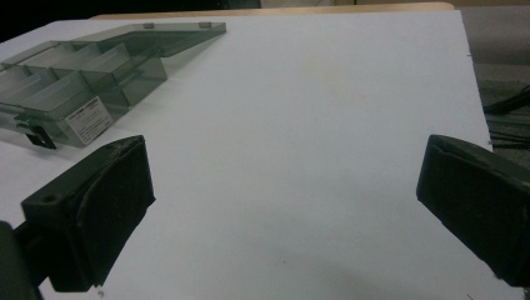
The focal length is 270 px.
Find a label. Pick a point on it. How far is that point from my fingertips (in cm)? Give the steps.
Where the fingertips would meet: at (286, 165), depth ≈ 11.2 cm
Label: at (89, 120), depth ≈ 23.9 cm
Forward = object depth - fingertip depth = 23.9 - 11.2 = 12.7 cm
Right of the fingertips ≈ -16.4 cm
Down from the fingertips ≈ -3.2 cm
Straight-line distance = √(forward² + right² + down²) = √(12.7² + (-16.4)² + (-3.2)²) = 21.0 cm
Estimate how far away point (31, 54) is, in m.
0.344
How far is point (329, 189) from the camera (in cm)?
16.7
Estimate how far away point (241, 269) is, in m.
0.139
